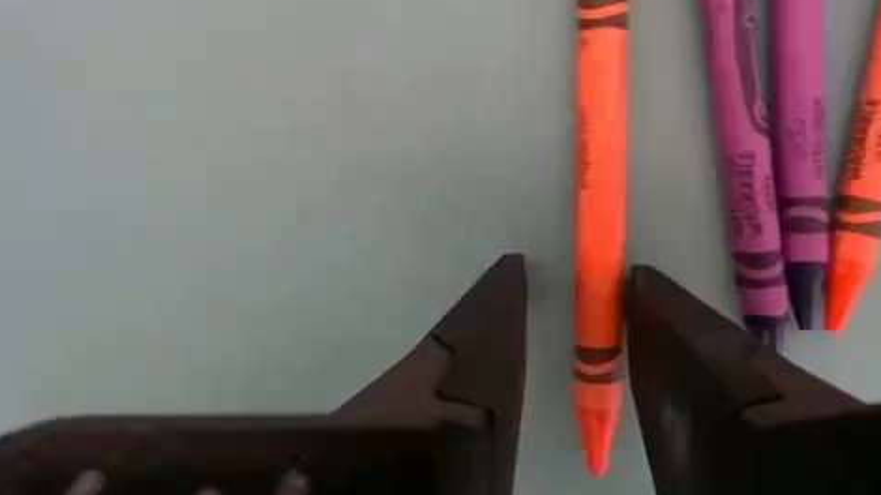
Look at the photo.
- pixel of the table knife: no table knife visible
